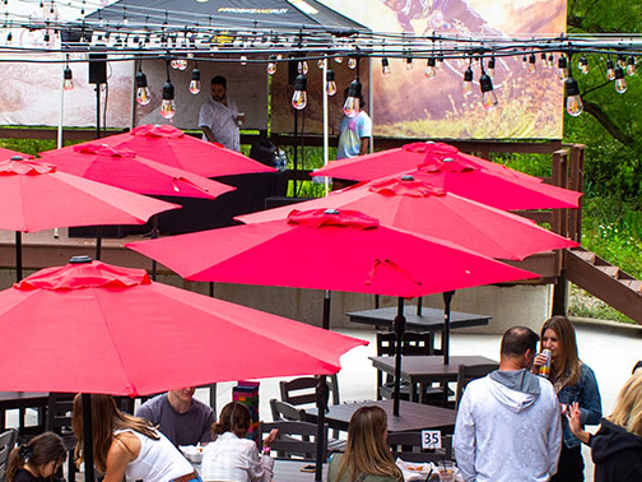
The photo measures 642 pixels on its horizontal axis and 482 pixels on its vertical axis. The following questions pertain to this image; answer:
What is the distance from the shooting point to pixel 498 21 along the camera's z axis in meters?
22.3

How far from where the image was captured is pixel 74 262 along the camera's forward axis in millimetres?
6603

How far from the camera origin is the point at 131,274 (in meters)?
6.46

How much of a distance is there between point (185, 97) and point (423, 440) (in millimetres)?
13070

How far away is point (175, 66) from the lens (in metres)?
20.8

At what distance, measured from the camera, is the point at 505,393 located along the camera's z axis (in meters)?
8.40

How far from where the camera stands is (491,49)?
1086 centimetres

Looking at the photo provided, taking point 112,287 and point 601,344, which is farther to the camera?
point 601,344

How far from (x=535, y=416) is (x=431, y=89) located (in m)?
14.4

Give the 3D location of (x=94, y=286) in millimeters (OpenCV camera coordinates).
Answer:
(-941, 190, 6202)

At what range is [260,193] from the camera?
2061 centimetres

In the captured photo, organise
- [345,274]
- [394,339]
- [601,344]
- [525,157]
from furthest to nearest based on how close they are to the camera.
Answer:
1. [525,157]
2. [601,344]
3. [394,339]
4. [345,274]

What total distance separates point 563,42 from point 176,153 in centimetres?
646

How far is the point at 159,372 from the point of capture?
5.73 metres

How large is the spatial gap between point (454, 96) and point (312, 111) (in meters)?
2.07

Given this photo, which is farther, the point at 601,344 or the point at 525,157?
the point at 525,157

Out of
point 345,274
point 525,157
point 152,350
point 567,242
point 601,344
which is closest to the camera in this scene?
point 152,350

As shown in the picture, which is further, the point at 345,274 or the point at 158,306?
the point at 345,274

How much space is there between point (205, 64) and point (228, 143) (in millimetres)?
1678

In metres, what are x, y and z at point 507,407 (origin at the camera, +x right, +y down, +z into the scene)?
(1.00, 0.90, 8.34)

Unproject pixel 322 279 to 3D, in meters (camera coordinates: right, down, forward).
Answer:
(0.01, 0.23, 9.16)

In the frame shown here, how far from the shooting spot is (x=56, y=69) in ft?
74.4

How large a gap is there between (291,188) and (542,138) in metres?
3.72
